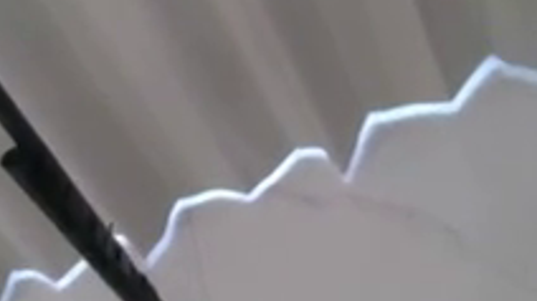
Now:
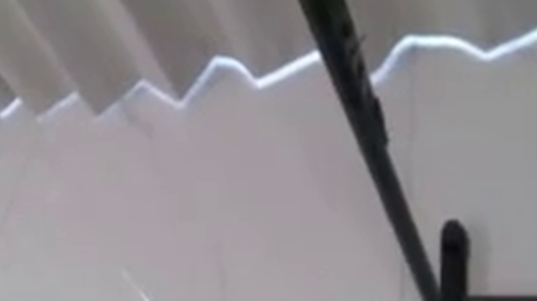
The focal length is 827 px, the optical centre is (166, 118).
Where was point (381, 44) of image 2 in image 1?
[151, 218]
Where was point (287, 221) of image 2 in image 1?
out of view
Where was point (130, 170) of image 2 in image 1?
out of view
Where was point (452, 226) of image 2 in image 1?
out of view
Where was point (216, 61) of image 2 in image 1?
[14, 276]
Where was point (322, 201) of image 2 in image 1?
out of view
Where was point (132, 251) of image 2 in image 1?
out of view
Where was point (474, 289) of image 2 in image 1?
out of view
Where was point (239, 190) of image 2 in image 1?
out of view
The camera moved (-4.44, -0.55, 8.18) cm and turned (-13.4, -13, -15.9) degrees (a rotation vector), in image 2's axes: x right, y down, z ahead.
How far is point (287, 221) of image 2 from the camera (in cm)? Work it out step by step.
Match in image 1: out of view, so can't triangulate
Depth ~ 136.6 cm
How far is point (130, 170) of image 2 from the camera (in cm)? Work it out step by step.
Match in image 1: out of view, so can't triangulate
Depth ~ 157.8 cm
